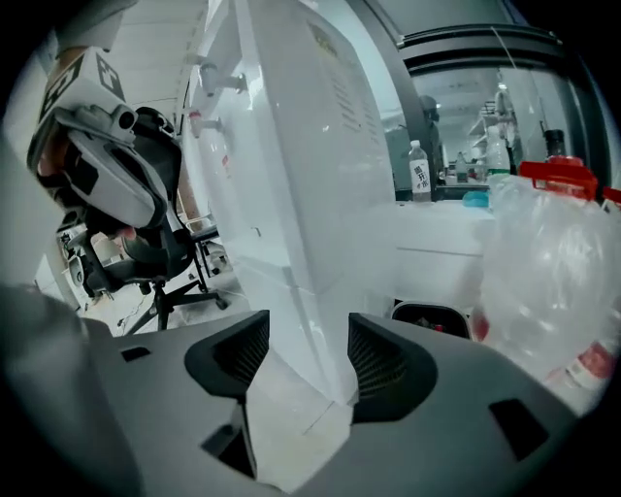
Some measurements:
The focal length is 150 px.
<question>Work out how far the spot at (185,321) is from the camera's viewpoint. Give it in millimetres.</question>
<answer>626 millimetres</answer>
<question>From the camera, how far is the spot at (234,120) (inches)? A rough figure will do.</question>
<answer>6 inches</answer>
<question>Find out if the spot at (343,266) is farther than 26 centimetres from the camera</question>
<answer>nope</answer>
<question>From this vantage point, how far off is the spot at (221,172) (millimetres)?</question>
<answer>247 millimetres</answer>
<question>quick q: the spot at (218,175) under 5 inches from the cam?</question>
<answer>nope</answer>
